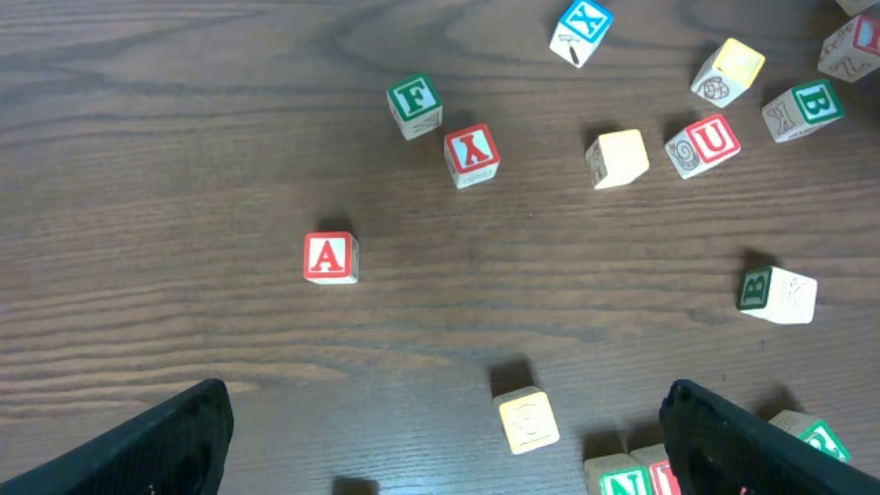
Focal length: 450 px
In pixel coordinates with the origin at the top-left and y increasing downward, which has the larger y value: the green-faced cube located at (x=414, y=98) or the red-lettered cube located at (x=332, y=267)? The red-lettered cube
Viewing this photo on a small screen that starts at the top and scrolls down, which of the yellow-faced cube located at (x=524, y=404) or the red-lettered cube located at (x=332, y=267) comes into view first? The red-lettered cube
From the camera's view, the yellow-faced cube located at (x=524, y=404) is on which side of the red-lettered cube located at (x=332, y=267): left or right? Right
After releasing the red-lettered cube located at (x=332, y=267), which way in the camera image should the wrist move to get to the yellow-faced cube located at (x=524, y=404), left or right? Right
